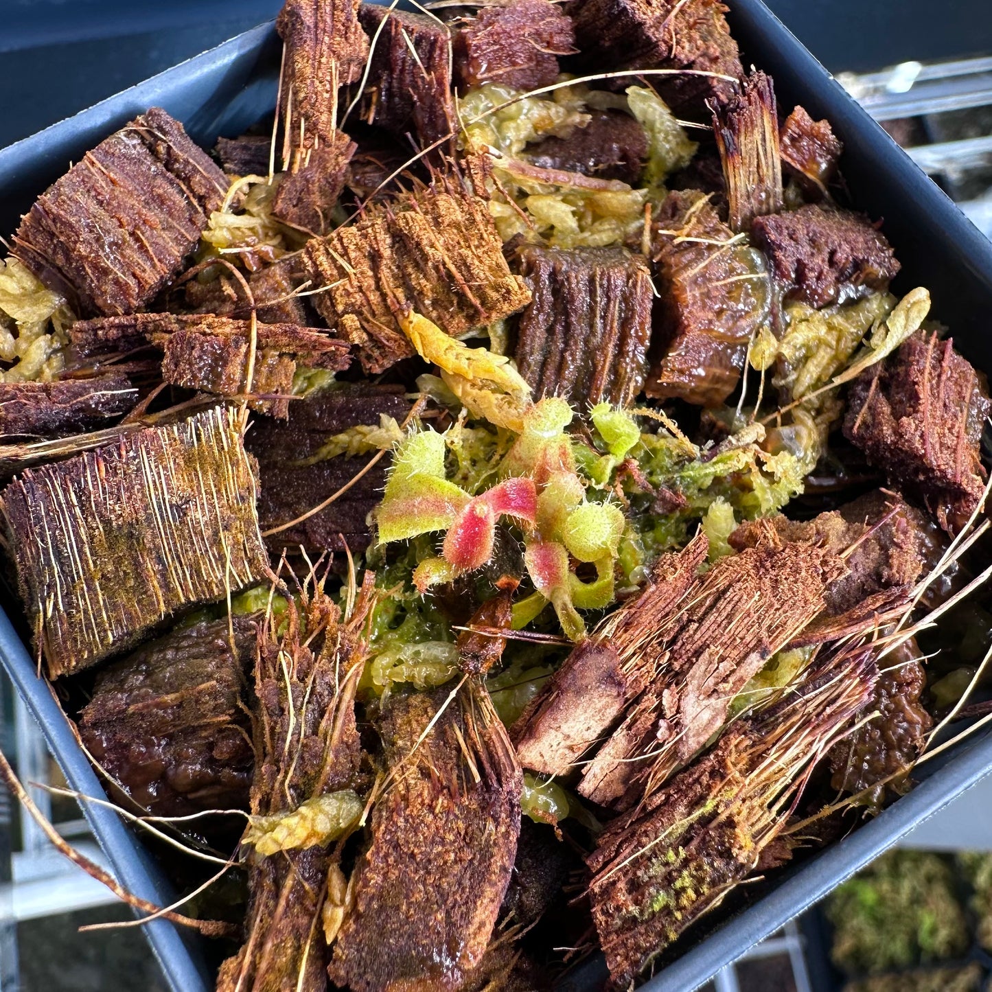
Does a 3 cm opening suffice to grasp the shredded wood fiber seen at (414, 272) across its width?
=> yes
